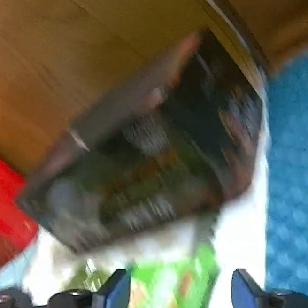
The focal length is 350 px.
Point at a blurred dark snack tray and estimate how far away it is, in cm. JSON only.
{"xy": [150, 165], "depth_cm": 21.4}
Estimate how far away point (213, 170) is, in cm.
21.3
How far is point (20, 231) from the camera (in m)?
0.44
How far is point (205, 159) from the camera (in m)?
0.21
